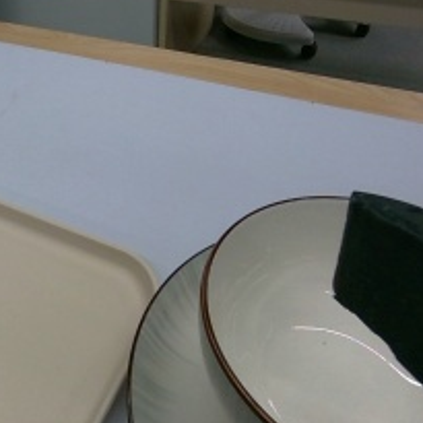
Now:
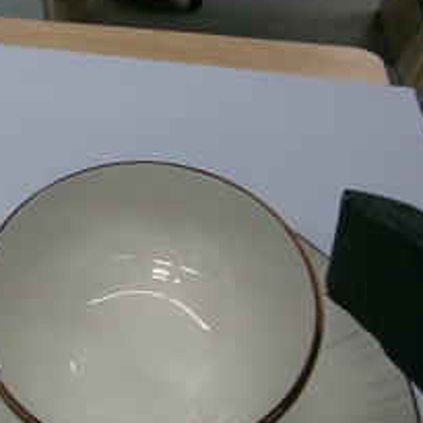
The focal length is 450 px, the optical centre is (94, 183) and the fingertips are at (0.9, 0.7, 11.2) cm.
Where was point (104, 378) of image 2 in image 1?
[292, 412]
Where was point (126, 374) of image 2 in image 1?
[317, 413]
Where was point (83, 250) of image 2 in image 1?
[276, 277]
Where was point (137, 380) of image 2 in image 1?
[329, 422]
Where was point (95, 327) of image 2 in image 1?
[280, 357]
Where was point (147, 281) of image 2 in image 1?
[333, 321]
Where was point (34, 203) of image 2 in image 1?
[251, 220]
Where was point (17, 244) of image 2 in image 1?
[231, 257]
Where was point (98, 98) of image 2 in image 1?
[254, 132]
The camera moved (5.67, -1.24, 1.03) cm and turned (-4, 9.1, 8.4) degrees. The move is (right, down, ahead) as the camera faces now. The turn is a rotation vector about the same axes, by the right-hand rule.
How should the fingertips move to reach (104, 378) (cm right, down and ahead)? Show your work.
In image 1: (292, 412)
Lens distortion: small
Without the rotation = (292, 412) rotated by (4, -9.1, -8.4) degrees = (233, 339)
Parallax in x = 233 - 104 = 129 px
Pixels from centre = 233 - 94 = 139 px
Depth = (focal length × move right - pixels from centre × move ahead) / parallax = (450 × 5.67 - 139 × 1.03) / 129 = (2551.5 - 143.17) / 129 = 2408.33 / 129 = 18.7 cm
Right of the camera = (x - centre x) × depth / focal length = (104 - 94) × 18.7 / 450 = 0.4 cm
Down from the camera = (y - centre y) × depth / focal length = (378 - 183) × 18.7 / 450 = 8.1 cm
Offset = (right, down, depth) - fingertips = (0.4, 8.1, 18.7) - (0.9, 0.7, 11.2) = (-0.5, 7.4, 7.5) cm
Between the fingers? no
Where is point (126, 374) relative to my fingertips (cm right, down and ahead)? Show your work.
In image 1: (317, 413)
Lens distortion: small
Without the rotation = (317, 413) rotated by (4, -9.1, -8.4) degrees = (254, 335)
Parallax in x = 254 - 126 = 128 px
Pixels from centre = 254 - 94 = 160 px
Depth = (focal length × move right - pixels from centre × move ahead) / parallax = (450 × 5.67 - 160 × 1.03) / 128 = (2551.5 - 164.8) / 128 = 2386.7 / 128 = 18.6 cm
Right of the camera = (x - centre x) × depth / focal length = (126 - 94) × 18.6 / 450 = 1.3 cm
Down from the camera = (y - centre y) × depth / focal length = (374 - 183) × 18.6 / 450 = 7.9 cm
Offset = (right, down, depth) - fingertips = (1.3, 7.9, 18.6) - (0.9, 0.7, 11.2) = (0.4, 7.2, 7.4) cm
Between the fingers? no
